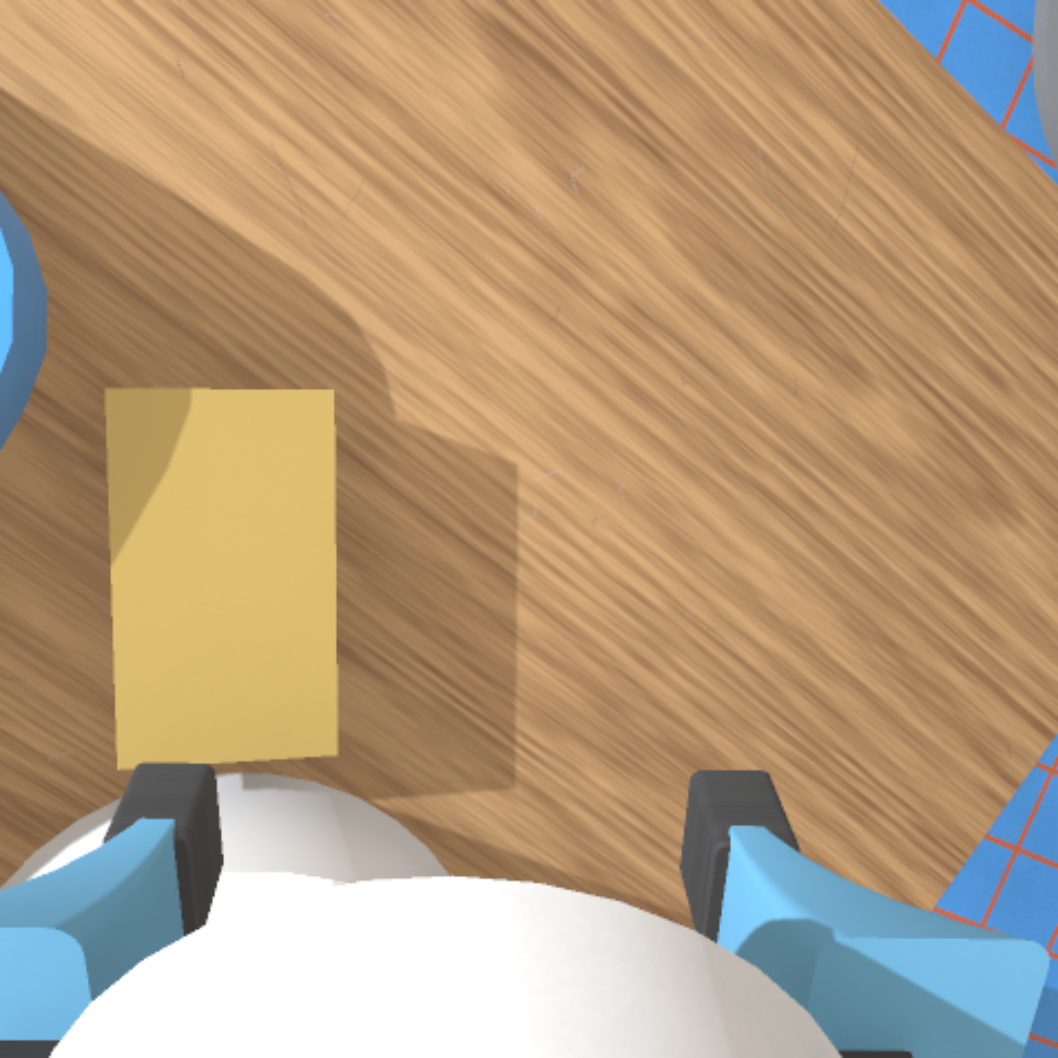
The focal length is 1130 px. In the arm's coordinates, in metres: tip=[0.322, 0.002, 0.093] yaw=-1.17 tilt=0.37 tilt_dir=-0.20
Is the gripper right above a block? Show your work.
Block: at (222, 574)
Going straight down, the gripper lands at: (373, 684)
Offset right in the image ~ -0.030 m
Offset up in the image ~ 0.027 m
Image right, in the arm's axes = (cos(yaw), sin(yaw)) = (cos(-1.17), sin(-1.17)) = (0.390, -0.921)
Image up, in the arm's axes = (-sin(yaw), cos(yaw)) = (0.921, 0.390)
Move = offset right * image right + offset up * image up = -0.030 * (0.390, -0.921) + 0.027 * (0.921, 0.390) = (0.013, 0.038) m
New position = tip + move = (0.322, 0.002) + (0.013, 0.038) = (0.335, 0.040) m
Distance to move = sqrt(0.013**2 + 0.038**2) = 0.040 m
Lined up (within 0.02 m)? 0.040 >= 0.02, so no
